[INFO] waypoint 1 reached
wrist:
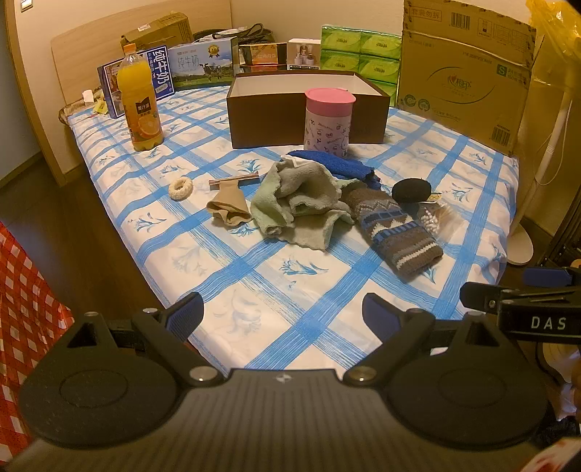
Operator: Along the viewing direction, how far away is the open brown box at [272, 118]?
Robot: 51.1 centimetres
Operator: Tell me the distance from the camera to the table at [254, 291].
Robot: 30.9 centimetres
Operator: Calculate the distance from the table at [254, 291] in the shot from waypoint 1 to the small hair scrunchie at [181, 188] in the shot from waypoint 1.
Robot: 25.0 centimetres
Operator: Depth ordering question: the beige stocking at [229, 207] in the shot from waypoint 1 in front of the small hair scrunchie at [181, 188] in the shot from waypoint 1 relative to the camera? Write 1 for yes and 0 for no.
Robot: 1
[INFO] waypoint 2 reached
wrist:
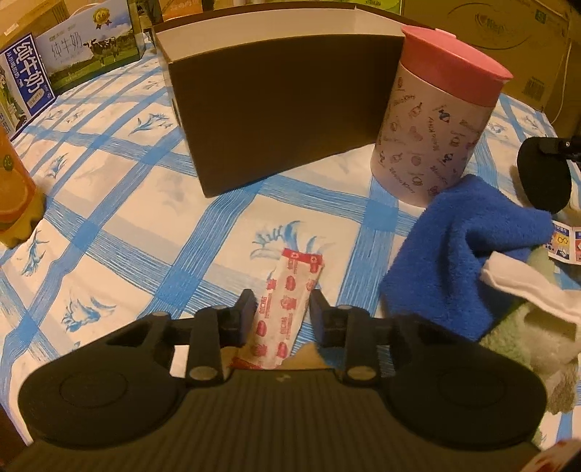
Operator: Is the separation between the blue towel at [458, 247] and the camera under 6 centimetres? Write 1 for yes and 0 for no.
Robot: 0
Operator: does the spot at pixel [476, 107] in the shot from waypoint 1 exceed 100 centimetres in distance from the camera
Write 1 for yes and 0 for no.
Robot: 0
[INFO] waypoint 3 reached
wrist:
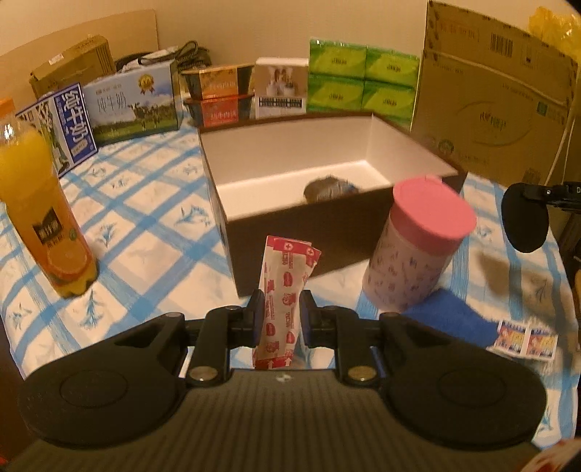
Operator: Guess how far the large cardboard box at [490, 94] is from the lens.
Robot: 41.0 centimetres
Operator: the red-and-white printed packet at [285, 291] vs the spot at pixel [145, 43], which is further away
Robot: the spot at pixel [145, 43]
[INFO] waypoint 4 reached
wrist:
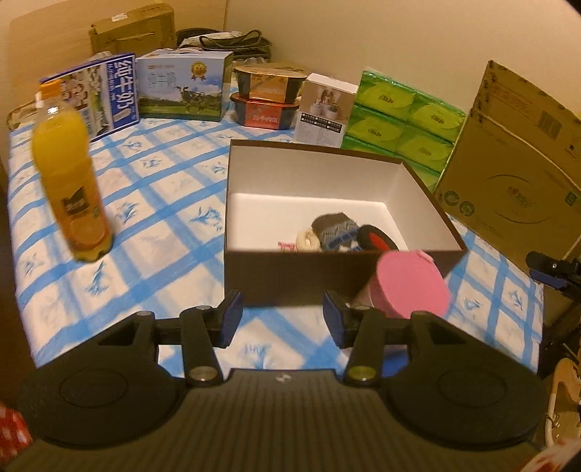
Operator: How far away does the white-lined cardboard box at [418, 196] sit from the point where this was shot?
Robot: 45.1 centimetres
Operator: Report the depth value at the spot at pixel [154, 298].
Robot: 33.1 centimetres
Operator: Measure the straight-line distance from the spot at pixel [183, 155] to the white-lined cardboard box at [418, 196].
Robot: 51.2 centimetres
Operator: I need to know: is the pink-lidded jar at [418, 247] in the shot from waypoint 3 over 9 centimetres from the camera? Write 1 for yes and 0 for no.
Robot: 1
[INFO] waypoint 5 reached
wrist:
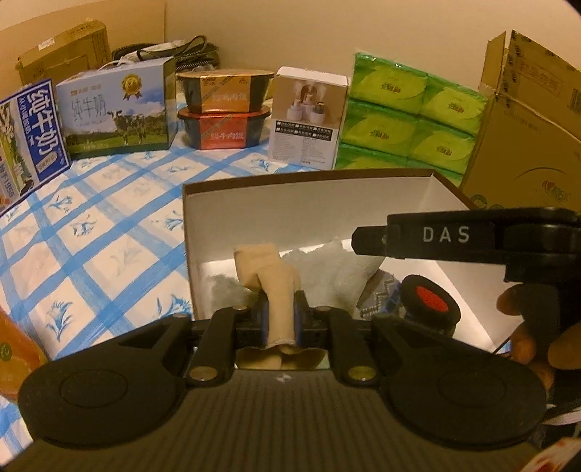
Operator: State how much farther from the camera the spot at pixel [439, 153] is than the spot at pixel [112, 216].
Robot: 5.8 centimetres
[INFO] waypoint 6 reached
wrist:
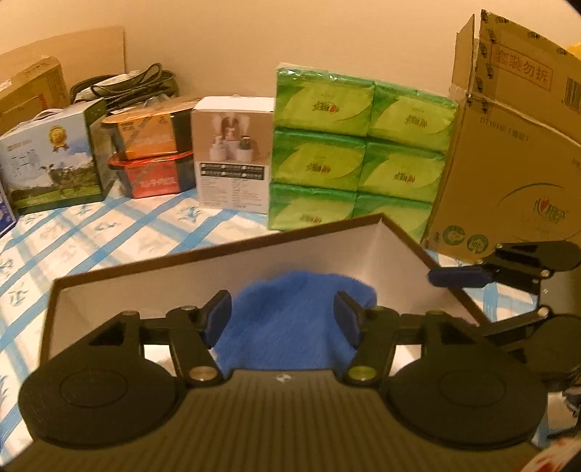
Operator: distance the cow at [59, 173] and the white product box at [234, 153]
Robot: 38.6 centimetres
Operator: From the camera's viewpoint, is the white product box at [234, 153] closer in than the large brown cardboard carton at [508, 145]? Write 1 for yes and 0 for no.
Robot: 0
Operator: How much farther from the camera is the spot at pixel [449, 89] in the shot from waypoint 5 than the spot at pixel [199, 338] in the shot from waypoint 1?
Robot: 8.9 centimetres
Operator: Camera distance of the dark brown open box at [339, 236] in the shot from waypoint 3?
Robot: 28.8 centimetres
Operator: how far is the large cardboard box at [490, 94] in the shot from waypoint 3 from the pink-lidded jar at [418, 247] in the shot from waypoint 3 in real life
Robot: 49.8 centimetres
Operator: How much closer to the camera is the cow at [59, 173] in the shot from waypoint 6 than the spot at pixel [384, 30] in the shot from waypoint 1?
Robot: 60.8 centimetres
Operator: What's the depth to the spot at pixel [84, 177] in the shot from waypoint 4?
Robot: 28.0 centimetres
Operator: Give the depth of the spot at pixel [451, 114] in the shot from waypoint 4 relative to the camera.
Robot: 48.7 centimetres
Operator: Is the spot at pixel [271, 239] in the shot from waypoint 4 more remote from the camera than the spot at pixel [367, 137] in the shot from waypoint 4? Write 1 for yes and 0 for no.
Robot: 0
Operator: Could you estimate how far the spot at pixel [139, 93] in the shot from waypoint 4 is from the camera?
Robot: 65.9 centimetres
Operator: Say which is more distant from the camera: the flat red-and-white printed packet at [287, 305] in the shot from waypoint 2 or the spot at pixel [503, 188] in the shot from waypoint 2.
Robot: the spot at pixel [503, 188] in the shot from waypoint 2
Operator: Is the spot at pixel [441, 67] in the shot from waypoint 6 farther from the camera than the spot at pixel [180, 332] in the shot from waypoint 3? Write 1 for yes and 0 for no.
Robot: 1
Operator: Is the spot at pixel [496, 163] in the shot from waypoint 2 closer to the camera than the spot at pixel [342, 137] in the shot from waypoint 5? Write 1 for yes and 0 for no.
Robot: 1
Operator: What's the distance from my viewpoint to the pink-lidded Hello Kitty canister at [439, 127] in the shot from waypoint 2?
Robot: 15.6 centimetres
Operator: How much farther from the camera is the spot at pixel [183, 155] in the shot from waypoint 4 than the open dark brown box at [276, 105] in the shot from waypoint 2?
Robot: 40.9 centimetres
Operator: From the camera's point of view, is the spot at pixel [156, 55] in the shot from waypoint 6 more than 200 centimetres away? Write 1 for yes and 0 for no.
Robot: 0
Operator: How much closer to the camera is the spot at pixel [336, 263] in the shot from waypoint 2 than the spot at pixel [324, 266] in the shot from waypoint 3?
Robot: 13.7 centimetres
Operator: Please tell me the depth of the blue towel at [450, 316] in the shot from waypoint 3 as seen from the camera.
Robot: 24.0 centimetres
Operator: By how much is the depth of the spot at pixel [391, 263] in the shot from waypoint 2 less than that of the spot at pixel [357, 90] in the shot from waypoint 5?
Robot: 21.7 centimetres
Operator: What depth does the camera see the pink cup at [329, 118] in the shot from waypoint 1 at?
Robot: 42.8 centimetres
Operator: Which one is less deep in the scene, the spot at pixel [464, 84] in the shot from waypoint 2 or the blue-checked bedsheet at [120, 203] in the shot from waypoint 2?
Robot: the spot at pixel [464, 84] in the shot from waypoint 2
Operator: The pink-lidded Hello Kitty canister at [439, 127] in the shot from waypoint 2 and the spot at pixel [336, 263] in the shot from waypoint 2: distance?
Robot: 12.2 centimetres
